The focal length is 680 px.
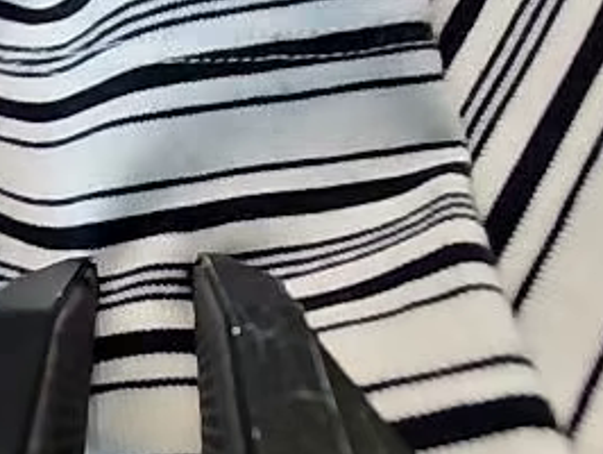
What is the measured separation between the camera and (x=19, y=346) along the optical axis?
0.220 ft

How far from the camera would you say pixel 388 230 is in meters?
0.10

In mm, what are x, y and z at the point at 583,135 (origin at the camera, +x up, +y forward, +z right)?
(14, 115, 41)

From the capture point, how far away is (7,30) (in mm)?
115

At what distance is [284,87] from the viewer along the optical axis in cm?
10.9

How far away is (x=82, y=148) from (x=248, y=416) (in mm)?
58

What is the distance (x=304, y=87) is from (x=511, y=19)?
0.04 metres

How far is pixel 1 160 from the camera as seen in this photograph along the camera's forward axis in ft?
0.34

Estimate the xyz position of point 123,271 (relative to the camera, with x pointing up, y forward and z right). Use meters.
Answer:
(-0.007, 0.098, -0.026)

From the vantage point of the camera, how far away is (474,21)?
0.403ft

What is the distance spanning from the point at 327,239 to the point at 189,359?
2.6cm

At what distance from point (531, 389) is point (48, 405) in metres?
0.06

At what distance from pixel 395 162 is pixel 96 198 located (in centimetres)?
4.4

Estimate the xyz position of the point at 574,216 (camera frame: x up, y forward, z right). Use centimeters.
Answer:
(0.1, 11.0, 3.9)

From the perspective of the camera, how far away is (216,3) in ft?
0.36

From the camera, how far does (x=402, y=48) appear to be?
11.1 cm

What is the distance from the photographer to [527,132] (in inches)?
4.55

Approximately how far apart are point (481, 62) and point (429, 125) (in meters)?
0.02
